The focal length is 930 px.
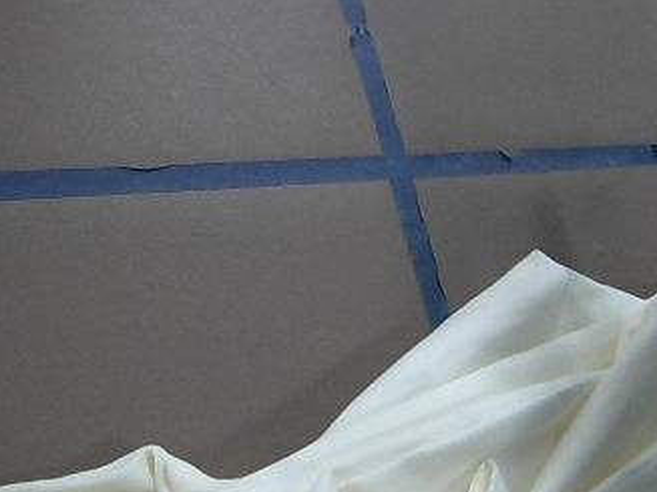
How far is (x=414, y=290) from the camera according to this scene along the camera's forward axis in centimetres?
33.1

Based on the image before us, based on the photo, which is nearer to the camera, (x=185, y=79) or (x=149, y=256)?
(x=149, y=256)

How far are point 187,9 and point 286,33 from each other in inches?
1.51

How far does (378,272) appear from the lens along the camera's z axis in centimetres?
32.8

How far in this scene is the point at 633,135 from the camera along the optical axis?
403mm

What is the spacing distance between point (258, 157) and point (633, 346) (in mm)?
140

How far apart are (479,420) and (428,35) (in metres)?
0.163

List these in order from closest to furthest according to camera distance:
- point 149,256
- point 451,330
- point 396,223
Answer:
point 149,256, point 451,330, point 396,223

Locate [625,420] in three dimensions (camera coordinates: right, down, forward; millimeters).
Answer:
(96, 56, 308)

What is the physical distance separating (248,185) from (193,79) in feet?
0.144

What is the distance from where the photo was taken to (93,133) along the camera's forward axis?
0.999 feet

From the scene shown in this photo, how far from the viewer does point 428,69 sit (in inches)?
14.69

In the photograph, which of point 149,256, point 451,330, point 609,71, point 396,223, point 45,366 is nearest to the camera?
point 45,366

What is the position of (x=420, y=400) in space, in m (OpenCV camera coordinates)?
(0.029, 0.049, 0.299)

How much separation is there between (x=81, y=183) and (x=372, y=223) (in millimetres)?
103

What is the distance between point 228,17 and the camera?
344 mm

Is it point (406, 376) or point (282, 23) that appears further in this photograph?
point (282, 23)

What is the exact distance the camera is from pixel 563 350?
33.0cm

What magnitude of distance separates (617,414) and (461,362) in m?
0.052

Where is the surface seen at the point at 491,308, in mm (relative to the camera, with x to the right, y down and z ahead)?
(56, 21, 325)

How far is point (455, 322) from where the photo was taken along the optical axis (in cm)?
32.1

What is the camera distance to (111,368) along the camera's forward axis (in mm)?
278

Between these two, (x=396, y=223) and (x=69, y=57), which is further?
(x=396, y=223)
